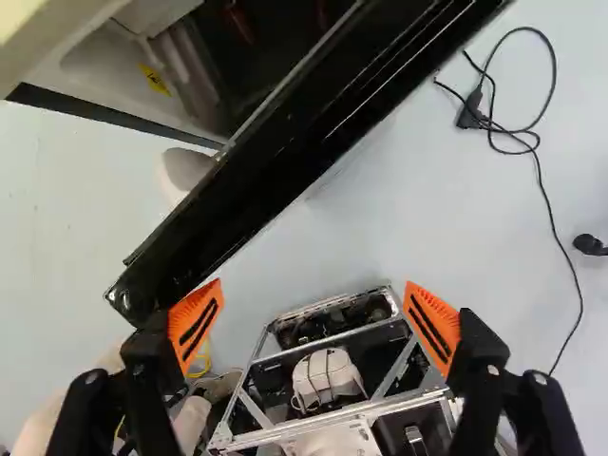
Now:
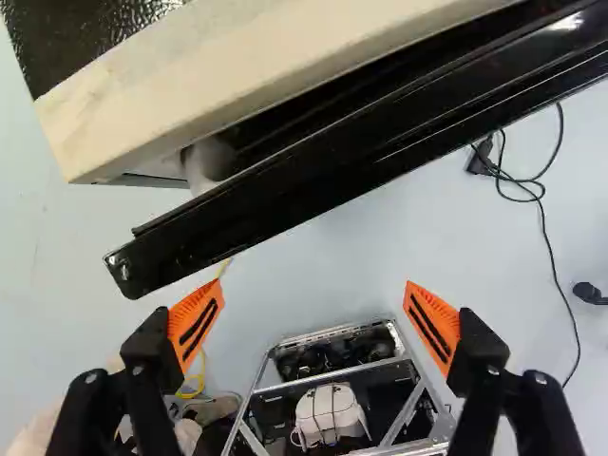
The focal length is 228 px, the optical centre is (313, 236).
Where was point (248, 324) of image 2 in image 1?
[246, 301]
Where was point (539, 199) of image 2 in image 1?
[533, 149]
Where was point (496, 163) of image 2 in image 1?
[487, 115]
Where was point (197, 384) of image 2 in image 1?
[204, 363]
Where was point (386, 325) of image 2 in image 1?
[381, 291]
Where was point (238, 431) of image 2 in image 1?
[238, 398]
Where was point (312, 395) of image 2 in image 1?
[307, 359]
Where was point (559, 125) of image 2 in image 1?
[551, 67]
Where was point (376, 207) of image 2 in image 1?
[364, 173]
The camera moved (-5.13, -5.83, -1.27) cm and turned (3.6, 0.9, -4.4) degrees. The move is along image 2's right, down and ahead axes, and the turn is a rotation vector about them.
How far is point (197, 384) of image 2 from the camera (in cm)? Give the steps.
Match in image 1: (204, 363)
Lens distortion: small
Corrected for the turn = (204, 363) rotated by (-3.6, -0.9, 4.4) degrees = (185, 374)
Shift in x = 185 − 197 = -12 px
Pixels from centre = 185 − 313 = -128 px
Depth = (focal length × move right − pixels from centre × move ahead) ÷ shift = (228 × (-5.13) − (-128) × (-1.27)) ÷ (-12) = (-1169.64 − 162.56) ÷ (-12) = -1332.2 ÷ (-12) = 111.0 cm
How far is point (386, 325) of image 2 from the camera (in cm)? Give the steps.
Match in image 1: (381, 291)
Lens distortion: small
Corrected for the turn = (381, 291) rotated by (-3.6, -0.9, 4.4) degrees = (373, 311)
Shift in y = 311 − 325 = -14 px
Pixels from centre = 311 − 236 = 75 px
Depth = (focal length × move down − pixels from centre × move ahead) ÷ shift = (228 × (-5.83) − 75 × (-1.27)) ÷ (-14) = (-1329.24 − (-95.25)) ÷ (-14) = -1233.99 ÷ (-14) = 88.1 cm
